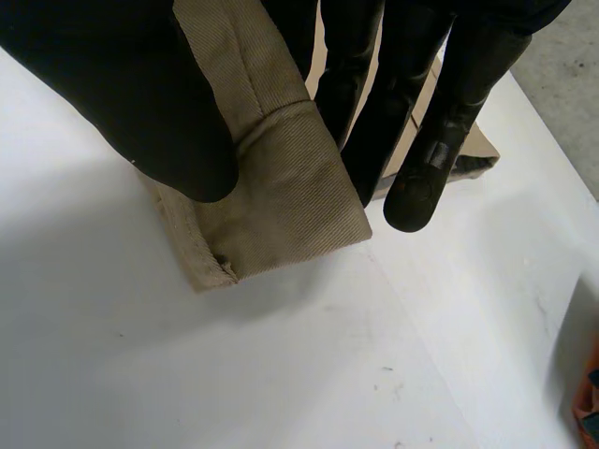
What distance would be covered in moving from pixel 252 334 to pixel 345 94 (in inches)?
4.04

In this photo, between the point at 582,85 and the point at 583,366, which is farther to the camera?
the point at 582,85

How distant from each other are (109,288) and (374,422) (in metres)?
0.13

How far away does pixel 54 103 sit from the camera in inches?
5.88

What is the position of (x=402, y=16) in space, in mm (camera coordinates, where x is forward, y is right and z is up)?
(107, 31, 60)

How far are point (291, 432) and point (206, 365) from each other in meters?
0.04

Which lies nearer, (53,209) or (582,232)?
(53,209)

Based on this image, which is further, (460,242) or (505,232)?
(505,232)

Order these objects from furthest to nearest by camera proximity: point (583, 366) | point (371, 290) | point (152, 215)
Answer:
point (583, 366) > point (371, 290) > point (152, 215)

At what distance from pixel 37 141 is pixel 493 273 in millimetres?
300

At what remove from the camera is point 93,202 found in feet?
0.46

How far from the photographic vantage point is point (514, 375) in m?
0.24

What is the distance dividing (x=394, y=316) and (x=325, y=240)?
126mm

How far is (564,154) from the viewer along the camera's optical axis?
1.903ft

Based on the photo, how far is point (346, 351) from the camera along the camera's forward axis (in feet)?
0.58

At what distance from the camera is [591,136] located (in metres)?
0.56

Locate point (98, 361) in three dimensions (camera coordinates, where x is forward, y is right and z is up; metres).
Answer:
(0.121, -0.065, -0.046)

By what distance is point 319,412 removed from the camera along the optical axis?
0.16 meters

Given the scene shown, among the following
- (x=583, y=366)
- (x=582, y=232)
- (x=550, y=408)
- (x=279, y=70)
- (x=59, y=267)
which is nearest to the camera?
(x=279, y=70)

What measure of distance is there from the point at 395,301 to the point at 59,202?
0.561 feet

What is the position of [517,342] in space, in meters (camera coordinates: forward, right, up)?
(0.263, 0.159, -0.087)

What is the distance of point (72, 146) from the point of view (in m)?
0.15

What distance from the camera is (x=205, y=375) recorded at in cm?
13.8
